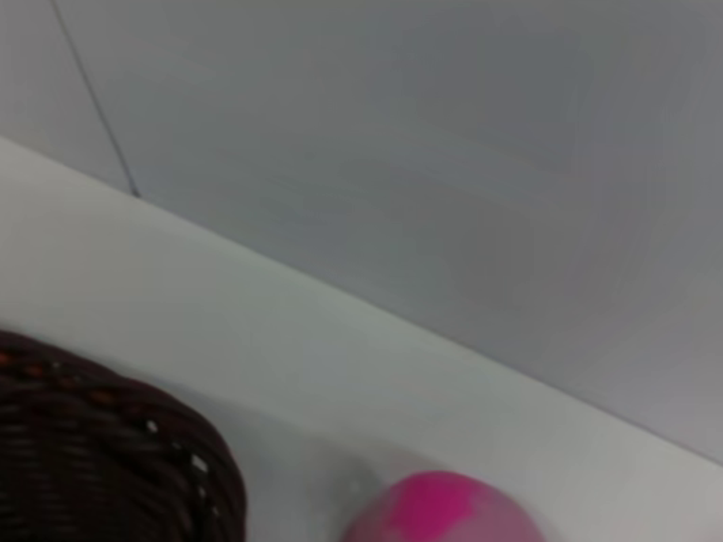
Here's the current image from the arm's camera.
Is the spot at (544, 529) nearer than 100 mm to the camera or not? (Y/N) N
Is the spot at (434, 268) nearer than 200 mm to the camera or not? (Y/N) N
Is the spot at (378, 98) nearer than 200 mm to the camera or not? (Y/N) N
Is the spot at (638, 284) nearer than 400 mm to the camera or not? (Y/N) Y
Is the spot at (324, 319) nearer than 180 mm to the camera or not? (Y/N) N
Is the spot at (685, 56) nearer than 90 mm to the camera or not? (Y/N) N
